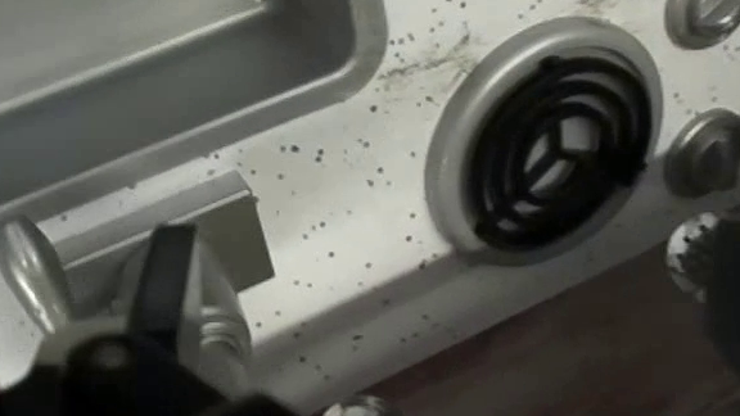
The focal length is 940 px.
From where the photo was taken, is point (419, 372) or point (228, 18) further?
point (419, 372)

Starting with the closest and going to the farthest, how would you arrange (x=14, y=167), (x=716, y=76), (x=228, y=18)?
(x=14, y=167) < (x=228, y=18) < (x=716, y=76)

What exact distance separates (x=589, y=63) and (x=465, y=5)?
7.4 cm

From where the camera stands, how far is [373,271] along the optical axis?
47.3cm

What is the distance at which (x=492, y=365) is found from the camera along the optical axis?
52.4 cm

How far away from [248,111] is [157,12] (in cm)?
7.4

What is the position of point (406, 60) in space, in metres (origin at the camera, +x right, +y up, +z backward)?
(0.016, 0.066, -0.419)

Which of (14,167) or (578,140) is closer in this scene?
(14,167)

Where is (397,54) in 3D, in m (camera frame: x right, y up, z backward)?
(0.012, 0.068, -0.416)

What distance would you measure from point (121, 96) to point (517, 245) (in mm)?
213

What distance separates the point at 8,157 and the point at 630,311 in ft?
1.110

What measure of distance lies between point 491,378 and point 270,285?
0.463 feet

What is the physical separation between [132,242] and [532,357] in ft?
0.773

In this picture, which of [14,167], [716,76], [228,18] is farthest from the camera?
[716,76]

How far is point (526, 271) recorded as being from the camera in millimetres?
519

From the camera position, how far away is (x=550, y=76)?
44.6 centimetres

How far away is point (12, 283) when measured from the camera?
361 millimetres

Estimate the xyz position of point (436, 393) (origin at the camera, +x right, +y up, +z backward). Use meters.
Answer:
(0.035, -0.099, -0.518)

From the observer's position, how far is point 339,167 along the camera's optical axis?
43.3cm

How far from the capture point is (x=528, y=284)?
52.7cm

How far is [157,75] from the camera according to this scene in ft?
1.379

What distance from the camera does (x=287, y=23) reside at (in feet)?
1.389
